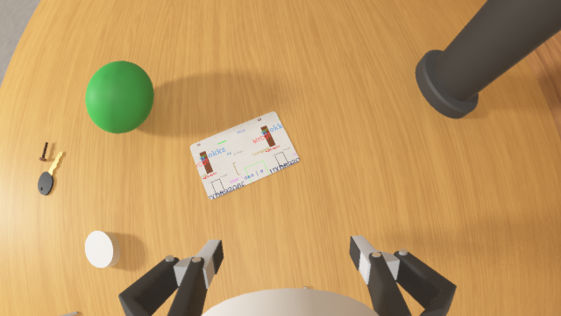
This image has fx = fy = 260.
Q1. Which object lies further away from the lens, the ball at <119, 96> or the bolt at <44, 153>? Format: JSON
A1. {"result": "bolt"}

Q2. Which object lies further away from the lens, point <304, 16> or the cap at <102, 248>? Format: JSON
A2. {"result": "point <304, 16>"}

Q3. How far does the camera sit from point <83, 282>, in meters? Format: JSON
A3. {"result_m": 0.178}

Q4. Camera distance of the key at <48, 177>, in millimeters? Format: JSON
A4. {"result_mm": 201}

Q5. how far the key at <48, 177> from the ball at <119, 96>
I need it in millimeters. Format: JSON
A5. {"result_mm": 146}

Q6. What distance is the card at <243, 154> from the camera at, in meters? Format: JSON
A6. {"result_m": 0.225}

